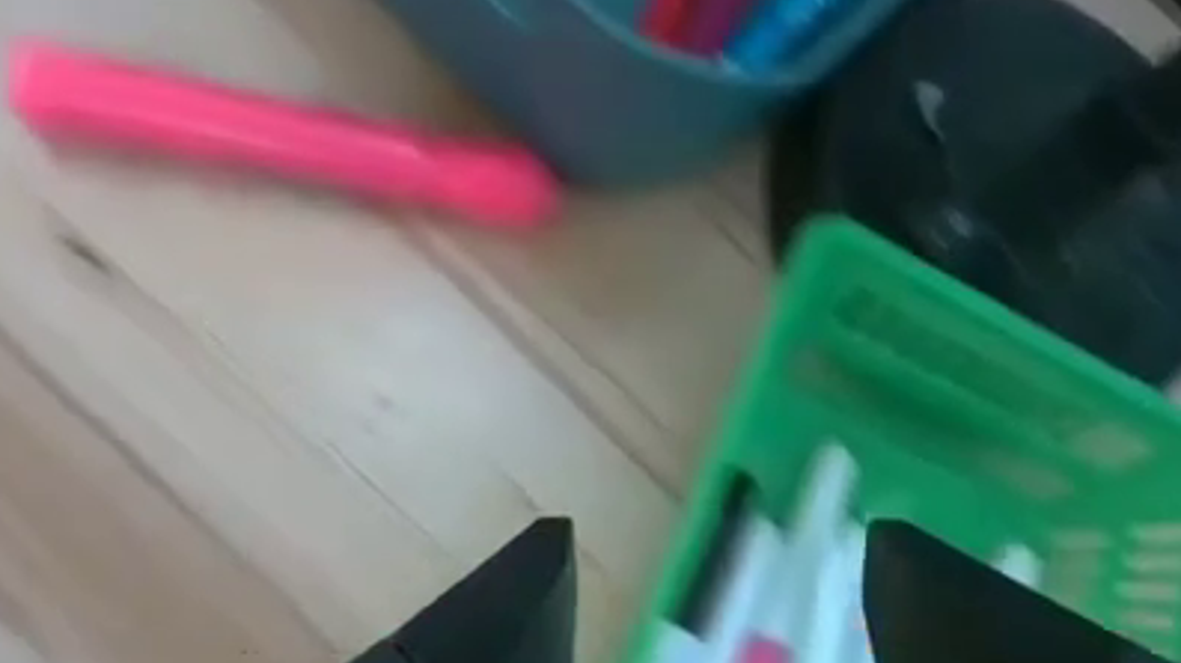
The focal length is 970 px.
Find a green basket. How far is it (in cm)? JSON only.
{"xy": [1021, 450], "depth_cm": 23.7}
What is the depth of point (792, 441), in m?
0.240
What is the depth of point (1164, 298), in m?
0.241
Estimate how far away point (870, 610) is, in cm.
10.4
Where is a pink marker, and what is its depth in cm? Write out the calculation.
Location: (96, 99)
Opposite edges: (9, 80), (557, 202)
Size in the image = √((557 − 9)² + (202 − 80)²) = 561 px
True size ≈ 12.0 cm
Distance = focal length × true size ÷ size in the image = 970 × 12.0 ÷ 561 = 20.7 cm
